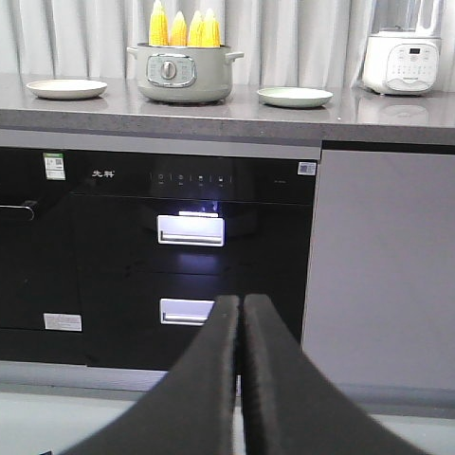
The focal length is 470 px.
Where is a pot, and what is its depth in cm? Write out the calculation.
Position in the image: (172, 73)
Edges: (137, 72), (232, 75)
Size in the image = √((232 − 137)² + (75 − 72)²) = 95 px
Actual size ≈ 23.4 cm
Depth = focal length × actual size ÷ size in the image = 470 × 23.4 ÷ 95 = 115.8 cm
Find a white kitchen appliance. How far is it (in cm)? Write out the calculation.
Position in the image: (402, 51)
Edges: (368, 43), (439, 48)
Size in the image = √((439 − 368)² + (48 − 43)²) = 71 px
Actual size ≈ 20.5 cm
Depth = focal length × actual size ÷ size in the image = 470 × 20.5 ÷ 71 = 135.7 cm
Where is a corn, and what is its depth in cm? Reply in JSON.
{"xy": [158, 27], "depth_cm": 120.5}
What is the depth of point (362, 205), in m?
1.10
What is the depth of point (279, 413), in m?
0.07
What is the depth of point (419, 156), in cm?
104.5
